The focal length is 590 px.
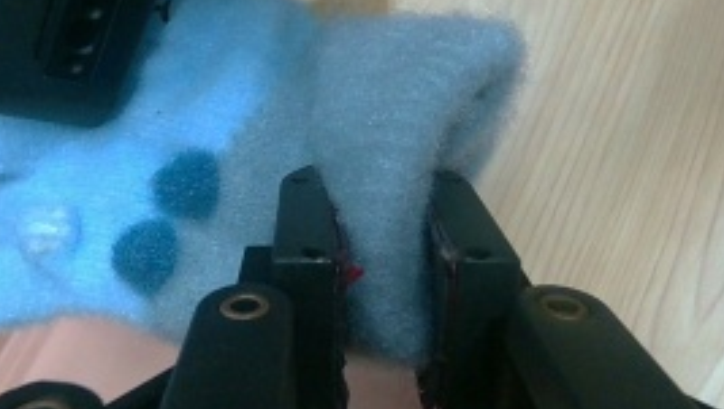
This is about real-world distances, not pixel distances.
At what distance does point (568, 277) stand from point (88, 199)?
173mm

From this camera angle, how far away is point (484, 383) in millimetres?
80

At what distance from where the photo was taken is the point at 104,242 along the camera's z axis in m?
0.117

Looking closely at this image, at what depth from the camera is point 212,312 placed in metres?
0.069

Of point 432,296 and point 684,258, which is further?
point 684,258

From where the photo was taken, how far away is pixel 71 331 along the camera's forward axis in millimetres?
278

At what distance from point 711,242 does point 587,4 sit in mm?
113

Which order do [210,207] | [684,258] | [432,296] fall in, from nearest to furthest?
1. [432,296]
2. [210,207]
3. [684,258]

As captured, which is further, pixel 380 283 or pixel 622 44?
pixel 622 44

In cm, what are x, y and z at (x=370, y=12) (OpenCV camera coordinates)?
(0.4, -9.7, 29.4)

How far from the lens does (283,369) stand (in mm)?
60

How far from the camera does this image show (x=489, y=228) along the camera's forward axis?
8.3 centimetres

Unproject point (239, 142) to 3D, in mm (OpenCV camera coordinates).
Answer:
(-24, -12, 114)

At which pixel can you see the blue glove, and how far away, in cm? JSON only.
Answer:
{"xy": [147, 155], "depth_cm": 12.5}

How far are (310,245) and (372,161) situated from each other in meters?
0.021

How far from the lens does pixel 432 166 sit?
0.310ft

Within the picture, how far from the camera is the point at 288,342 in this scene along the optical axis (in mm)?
65

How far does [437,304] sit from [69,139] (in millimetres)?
89
